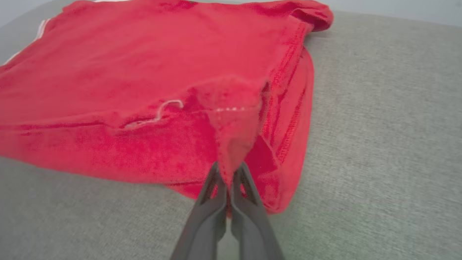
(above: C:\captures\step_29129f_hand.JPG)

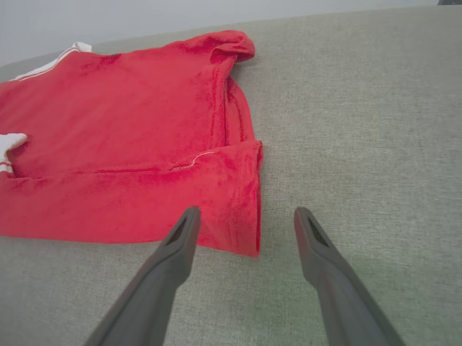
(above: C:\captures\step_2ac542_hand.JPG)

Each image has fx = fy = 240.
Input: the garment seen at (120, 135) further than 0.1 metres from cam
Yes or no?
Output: yes
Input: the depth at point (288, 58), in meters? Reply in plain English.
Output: Depth: 0.249 metres.
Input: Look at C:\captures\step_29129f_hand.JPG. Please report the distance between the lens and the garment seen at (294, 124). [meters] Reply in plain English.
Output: 0.187 metres from the camera.
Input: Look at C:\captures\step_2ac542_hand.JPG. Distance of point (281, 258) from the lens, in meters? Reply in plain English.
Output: It's roughly 0.167 metres from the lens.
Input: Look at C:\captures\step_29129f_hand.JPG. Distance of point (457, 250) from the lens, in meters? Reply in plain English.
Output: Its depth is about 0.137 metres.
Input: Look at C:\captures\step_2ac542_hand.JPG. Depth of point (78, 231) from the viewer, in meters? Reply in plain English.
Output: Point (78, 231) sits about 0.216 metres away.
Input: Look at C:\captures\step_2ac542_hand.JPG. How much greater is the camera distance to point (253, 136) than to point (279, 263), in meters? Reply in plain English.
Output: Close to 0.045 metres.
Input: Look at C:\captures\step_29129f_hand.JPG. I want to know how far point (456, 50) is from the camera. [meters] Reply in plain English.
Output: Somewhere near 0.239 metres.
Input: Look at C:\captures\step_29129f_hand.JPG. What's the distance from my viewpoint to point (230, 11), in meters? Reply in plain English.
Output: Roughly 0.305 metres.
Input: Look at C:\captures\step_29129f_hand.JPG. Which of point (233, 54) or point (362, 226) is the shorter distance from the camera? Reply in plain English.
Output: Looks like point (362, 226).
